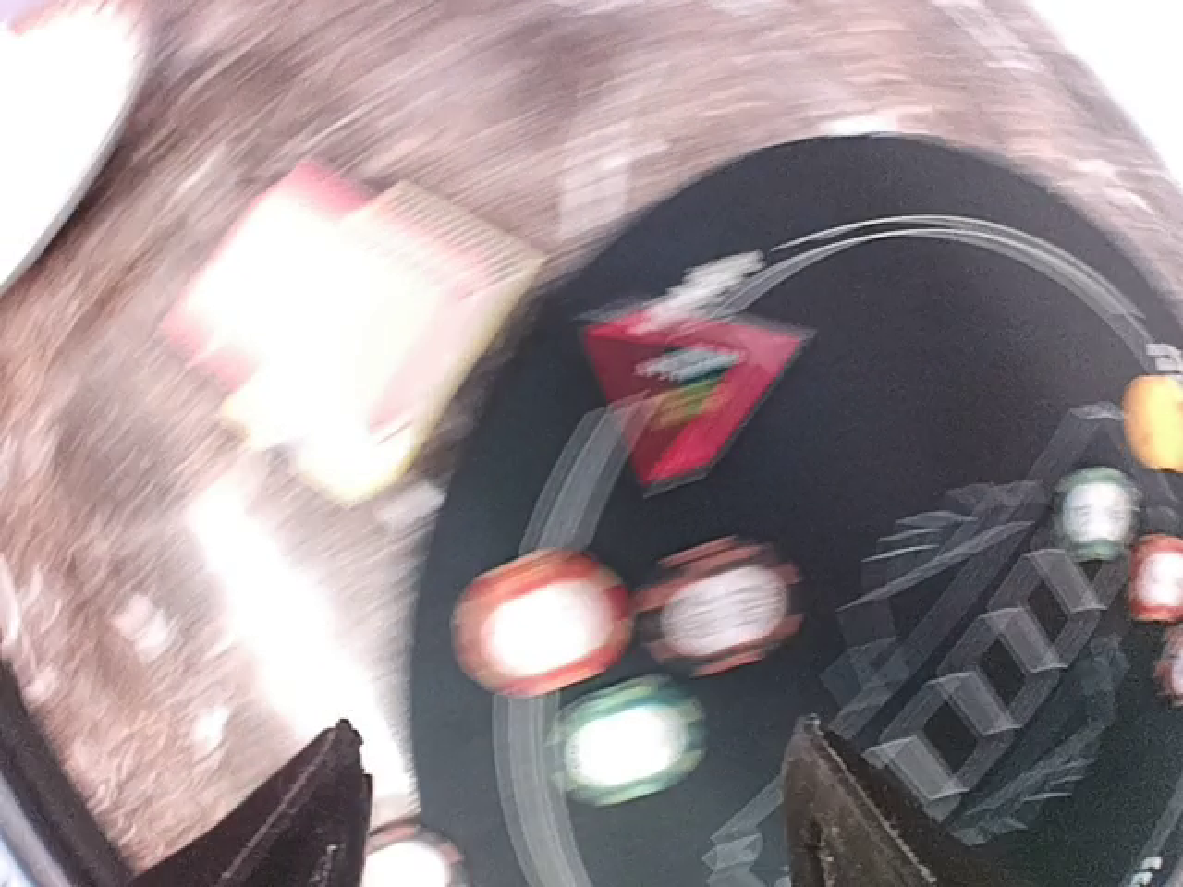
> Which side of the image, left or right, is farther from the red-backed card deck at pixel (342, 313)?
right
> In a copy of this image mirrored top-to-bottom, is the red-backed card deck at pixel (342, 313) to the right or left of the round red chip at pixel (540, 623)?
left
> The round red chip at pixel (540, 623) is smaller than the red-backed card deck at pixel (342, 313) in real life: false or true?
true
> Held at the same distance in front of a wrist camera, which would block less of the view, the round red chip at pixel (540, 623) or the red-backed card deck at pixel (342, 313)?
the round red chip
